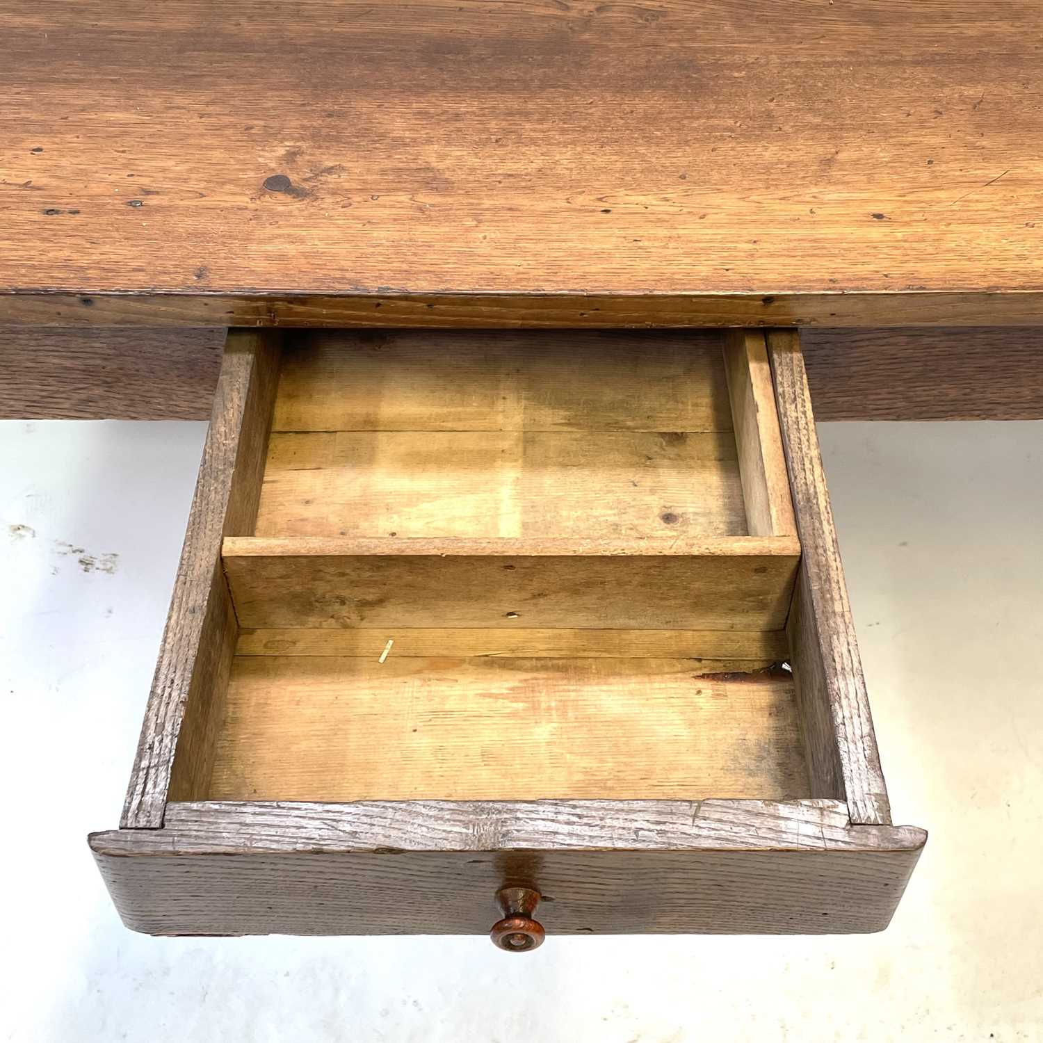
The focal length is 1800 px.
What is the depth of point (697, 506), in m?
1.134
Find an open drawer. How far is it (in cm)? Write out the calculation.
Position in the image: (510, 650)
Edges: (160, 669), (854, 644)
Size in pixels = √((854 - 160)² + (669 - 644)²) = 694 px
Physical size ≈ 40.0 cm
Distance from the camera = focal length · physical size / size in pixels = 1800 · 40.0 / 694 = 103.7 cm
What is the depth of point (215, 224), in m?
1.096
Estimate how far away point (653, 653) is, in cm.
107.0
